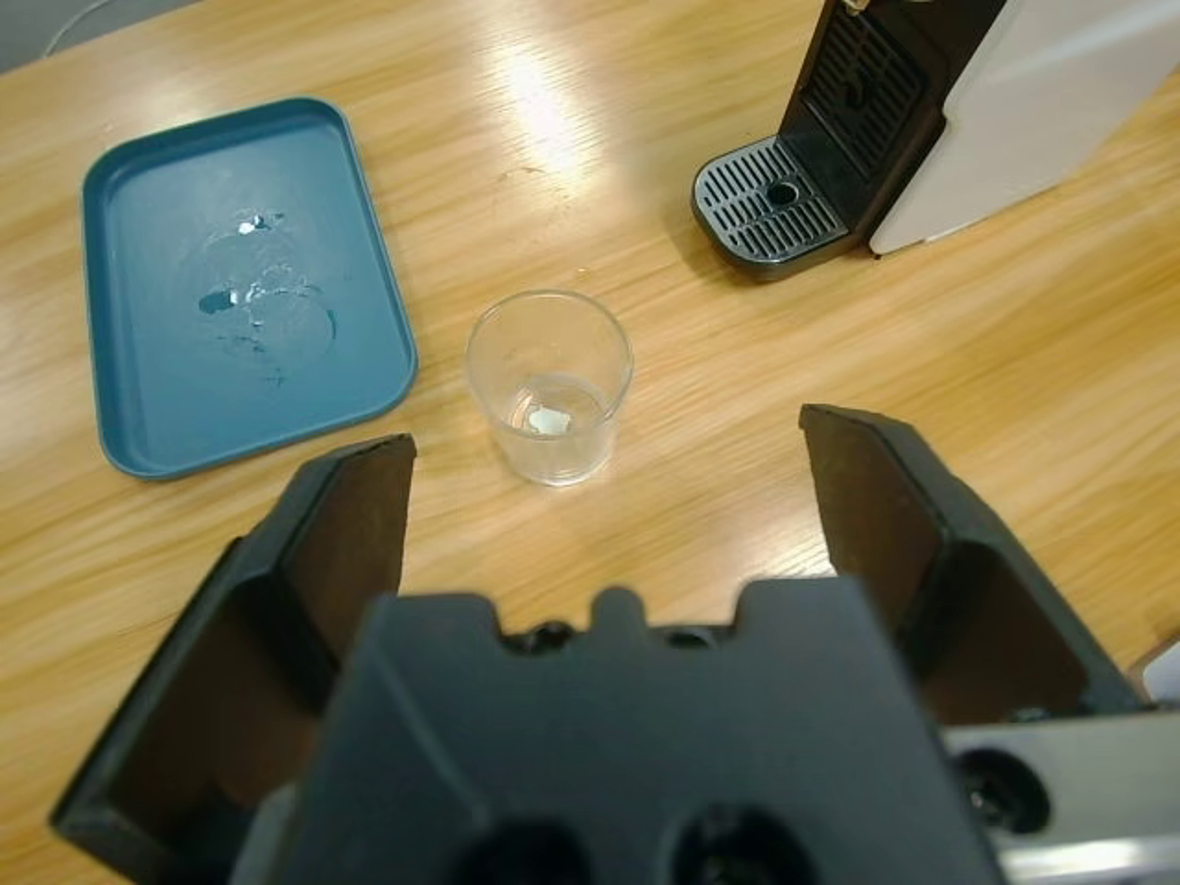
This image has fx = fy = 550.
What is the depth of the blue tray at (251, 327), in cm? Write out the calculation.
Physical span ≈ 17.2 cm
Edges: (90, 327), (382, 240)
Apparent span = √((382 − 90)² + (327 − 240)²) = 305 px
Distance = focal length × physical span ÷ apparent span = 550 × 17.2 ÷ 305 = 31.0 cm
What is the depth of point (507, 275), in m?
0.339
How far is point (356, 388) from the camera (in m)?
0.312
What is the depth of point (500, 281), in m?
0.338
